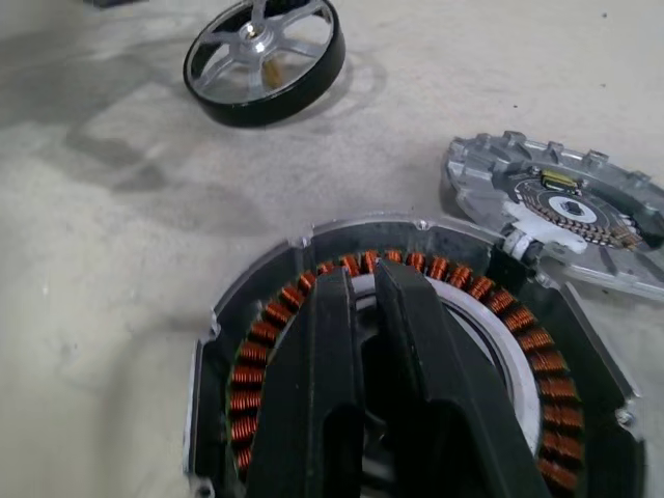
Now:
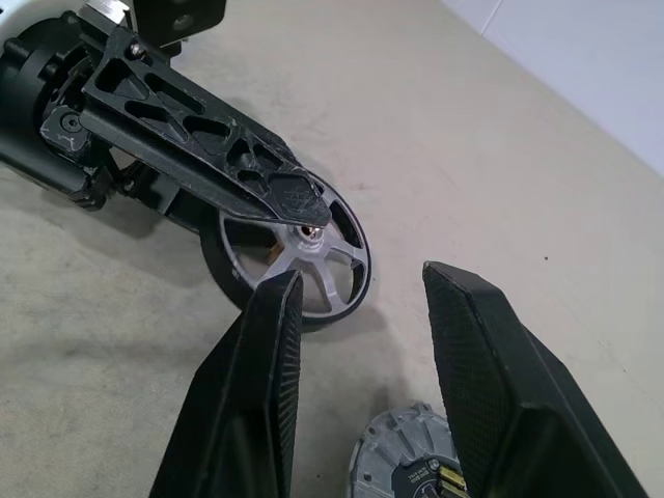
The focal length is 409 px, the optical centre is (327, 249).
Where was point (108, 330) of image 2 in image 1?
[187, 167]
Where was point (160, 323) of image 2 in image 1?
[225, 152]
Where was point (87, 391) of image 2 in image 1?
[185, 204]
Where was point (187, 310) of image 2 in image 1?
[243, 138]
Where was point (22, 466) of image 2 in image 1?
[156, 252]
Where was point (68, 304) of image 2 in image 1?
[152, 161]
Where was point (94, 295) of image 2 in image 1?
[169, 151]
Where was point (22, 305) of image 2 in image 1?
[120, 171]
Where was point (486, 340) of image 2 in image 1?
on the gripper
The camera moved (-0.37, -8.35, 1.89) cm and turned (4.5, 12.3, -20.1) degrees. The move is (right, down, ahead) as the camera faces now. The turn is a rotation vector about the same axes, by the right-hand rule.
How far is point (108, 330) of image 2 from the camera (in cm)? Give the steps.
Same point in image 1: (187, 167)
Lens distortion: small
Without the rotation = (187, 167) rotated by (-4.5, -12.3, 20.1) degrees = (121, 131)
Shift in y = 131 - 330 = -199 px
Pixels from centre = 131 - 249 = -118 px
Depth = (focal length × move down - pixels from centre × move ahead) / shift = (409 × (-8.35) - (-118) × 1.89) / (-199) = (-3415.15 - (-223.02)) / (-199) = -3192.13 / (-199) = 16.0 cm
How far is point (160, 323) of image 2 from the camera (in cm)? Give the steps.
Same point in image 1: (225, 152)
Lens distortion: small
Without the rotation = (225, 152) rotated by (-4.5, -12.3, 20.1) degrees = (167, 133)
Shift in y = 133 - 323 = -190 px
Pixels from centre = 133 - 249 = -116 px
Depth = (focal length × move down - pixels from centre × move ahead) / shift = (409 × (-8.35) - (-116) × 1.89) / (-190) = (-3415.15 - (-219.24)) / (-190) = -3195.91 / (-190) = 16.8 cm
